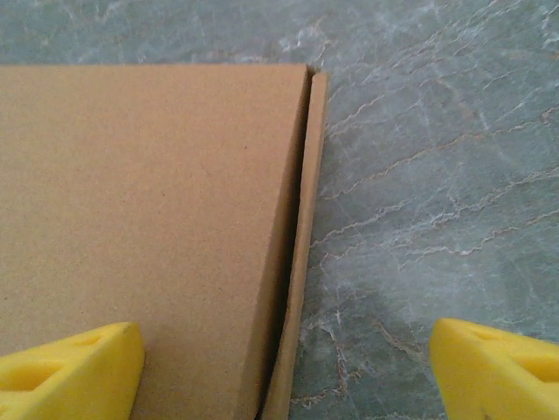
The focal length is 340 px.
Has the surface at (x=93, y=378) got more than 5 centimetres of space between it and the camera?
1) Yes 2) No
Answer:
1
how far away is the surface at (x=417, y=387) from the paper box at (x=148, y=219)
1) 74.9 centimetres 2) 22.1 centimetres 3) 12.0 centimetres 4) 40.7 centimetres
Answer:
3
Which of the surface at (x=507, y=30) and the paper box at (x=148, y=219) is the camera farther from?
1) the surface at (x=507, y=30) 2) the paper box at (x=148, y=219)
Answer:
1
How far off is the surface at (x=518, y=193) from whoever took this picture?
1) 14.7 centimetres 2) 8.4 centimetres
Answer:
1
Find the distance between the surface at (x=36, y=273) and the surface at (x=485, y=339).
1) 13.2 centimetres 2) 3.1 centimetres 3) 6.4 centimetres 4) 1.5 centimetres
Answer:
1
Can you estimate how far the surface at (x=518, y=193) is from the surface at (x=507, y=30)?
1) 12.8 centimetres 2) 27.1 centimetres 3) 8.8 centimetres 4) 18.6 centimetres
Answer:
3
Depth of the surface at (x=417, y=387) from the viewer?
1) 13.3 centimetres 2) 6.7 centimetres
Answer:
1
